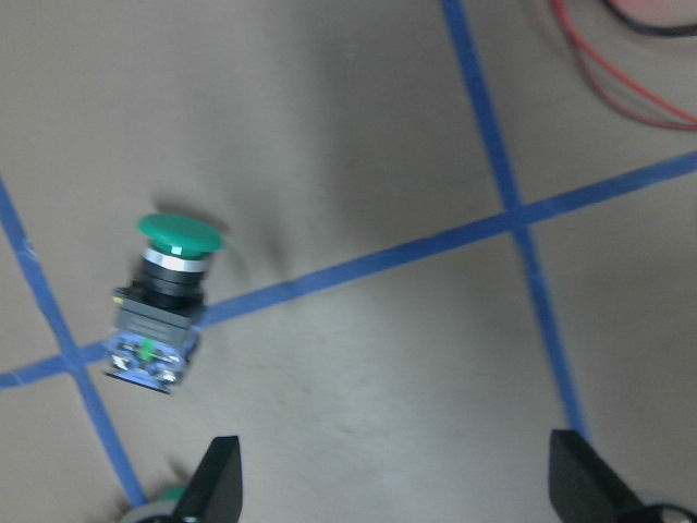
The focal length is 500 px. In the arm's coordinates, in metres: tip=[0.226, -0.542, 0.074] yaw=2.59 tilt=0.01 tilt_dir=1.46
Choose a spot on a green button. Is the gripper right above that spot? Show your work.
Green button: pixel (182, 236)
Going straight down, the gripper lands at: (375, 347)
Offset right in the picture ≈ -0.086 m
Offset up in the picture ≈ 0.063 m
Picture right, in the arm's axes = (cos(yaw), sin(yaw)) = (cos(2.59), sin(2.59)) = (-0.852, 0.524)
Picture up, in the arm's axes = (-sin(yaw), cos(yaw)) = (-0.524, -0.852)
Move = offset right × picture right + offset up × picture up = -0.086 × (-0.852, 0.524) + 0.063 × (-0.524, -0.852) = (0.040, -0.099) m
Target = tip + move = (0.226, -0.542) + (0.040, -0.099) = (0.266, -0.641) m
Distance to move = √(0.040² + (-0.099)²) = 0.107 m
Lined up (within 0.02 m)? 0.107 ≥ 0.02, so no
